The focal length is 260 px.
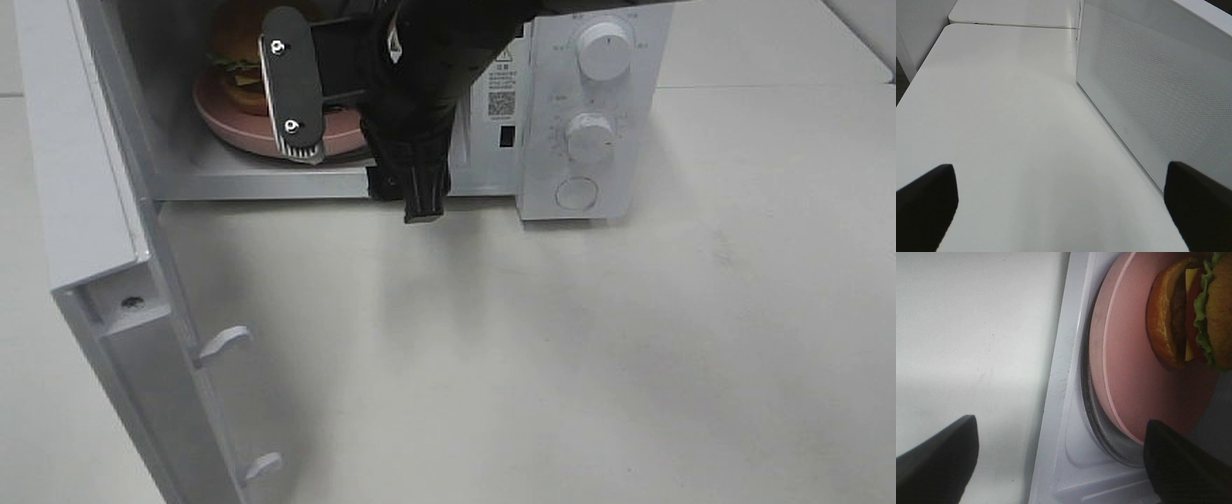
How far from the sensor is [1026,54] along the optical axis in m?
0.58

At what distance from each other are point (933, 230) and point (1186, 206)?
9.9cm

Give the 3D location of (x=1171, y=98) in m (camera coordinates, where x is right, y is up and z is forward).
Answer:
(0.127, 0.018, 0.305)

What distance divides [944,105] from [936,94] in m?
0.04

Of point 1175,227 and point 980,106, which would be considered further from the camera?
point 980,106

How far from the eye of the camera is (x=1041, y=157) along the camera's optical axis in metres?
0.40

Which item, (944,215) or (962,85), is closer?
(944,215)

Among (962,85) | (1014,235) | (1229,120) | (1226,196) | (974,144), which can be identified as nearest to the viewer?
(1226,196)

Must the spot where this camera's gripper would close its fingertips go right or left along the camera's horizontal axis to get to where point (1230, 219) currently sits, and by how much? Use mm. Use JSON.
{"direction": "right", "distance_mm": 52}

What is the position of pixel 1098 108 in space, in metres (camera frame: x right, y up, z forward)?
(0.065, 0.010, 0.474)

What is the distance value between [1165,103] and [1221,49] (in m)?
0.10

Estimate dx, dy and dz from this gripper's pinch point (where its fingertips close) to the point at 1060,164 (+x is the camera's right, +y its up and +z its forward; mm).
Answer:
(-4, -44, 270)

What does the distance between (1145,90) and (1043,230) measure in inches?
8.73

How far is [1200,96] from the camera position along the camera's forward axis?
267 mm

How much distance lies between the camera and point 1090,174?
0.38m

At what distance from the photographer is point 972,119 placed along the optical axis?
44.4 cm

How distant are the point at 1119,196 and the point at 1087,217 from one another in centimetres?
5.6

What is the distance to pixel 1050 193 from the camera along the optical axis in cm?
35.8

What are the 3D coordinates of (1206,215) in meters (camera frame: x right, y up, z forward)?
(0.051, -0.035, 0.092)

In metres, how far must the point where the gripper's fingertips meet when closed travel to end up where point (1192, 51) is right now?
0.21

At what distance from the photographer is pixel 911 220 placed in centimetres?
8.6

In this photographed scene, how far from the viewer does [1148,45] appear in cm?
31.5

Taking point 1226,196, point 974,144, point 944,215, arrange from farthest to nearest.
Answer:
point 974,144 > point 944,215 > point 1226,196

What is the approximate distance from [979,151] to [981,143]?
15 millimetres

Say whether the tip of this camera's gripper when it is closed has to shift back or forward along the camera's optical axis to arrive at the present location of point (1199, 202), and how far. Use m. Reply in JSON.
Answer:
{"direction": "back", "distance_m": 0.024}

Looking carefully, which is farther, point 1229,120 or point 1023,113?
point 1023,113

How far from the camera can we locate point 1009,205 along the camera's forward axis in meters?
0.34
